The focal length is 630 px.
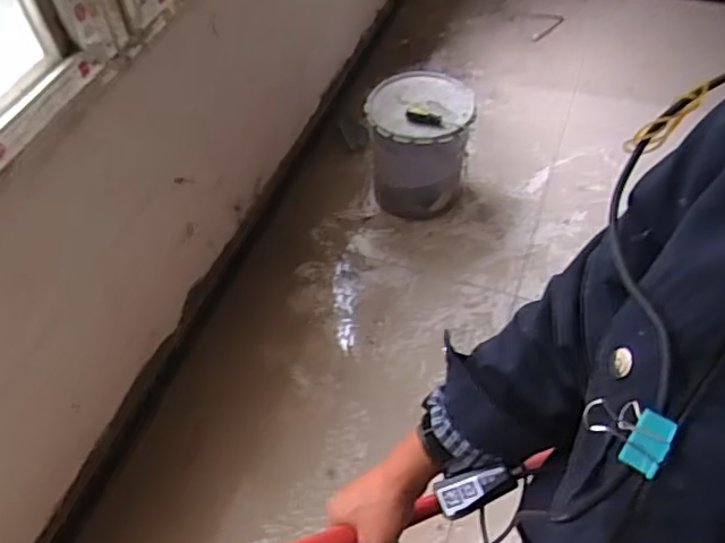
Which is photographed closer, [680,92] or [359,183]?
[359,183]

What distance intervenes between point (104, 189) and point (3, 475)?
0.58 meters

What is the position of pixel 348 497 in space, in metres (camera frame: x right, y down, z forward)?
(-0.014, 0.220, 0.610)

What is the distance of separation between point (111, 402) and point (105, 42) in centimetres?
76.3

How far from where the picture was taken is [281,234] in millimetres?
1826

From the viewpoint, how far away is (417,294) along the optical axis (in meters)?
1.77

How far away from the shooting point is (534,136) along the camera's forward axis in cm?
218.2

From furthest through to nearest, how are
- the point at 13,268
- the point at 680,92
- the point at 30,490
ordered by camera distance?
the point at 680,92
the point at 30,490
the point at 13,268

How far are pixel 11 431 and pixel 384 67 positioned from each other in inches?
71.56

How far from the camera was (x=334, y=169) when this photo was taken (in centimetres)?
203.2

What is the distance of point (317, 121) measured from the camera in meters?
2.09

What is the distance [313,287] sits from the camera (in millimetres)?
1764

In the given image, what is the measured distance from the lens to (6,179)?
1.02 metres

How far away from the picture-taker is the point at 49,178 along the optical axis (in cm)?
110.7

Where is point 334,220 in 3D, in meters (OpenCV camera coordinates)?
(-0.086, -0.156, 1.932)

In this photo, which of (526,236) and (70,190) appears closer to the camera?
(70,190)

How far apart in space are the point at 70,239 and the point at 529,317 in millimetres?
1007

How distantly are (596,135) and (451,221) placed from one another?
634mm

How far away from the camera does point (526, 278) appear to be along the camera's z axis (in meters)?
1.76

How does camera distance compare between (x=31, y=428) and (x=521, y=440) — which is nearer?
(x=521, y=440)

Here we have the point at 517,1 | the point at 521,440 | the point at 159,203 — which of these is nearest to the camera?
the point at 521,440

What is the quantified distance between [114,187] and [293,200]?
69.0 cm

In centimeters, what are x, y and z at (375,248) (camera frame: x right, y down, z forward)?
(3.7, -6.7, 185.4)
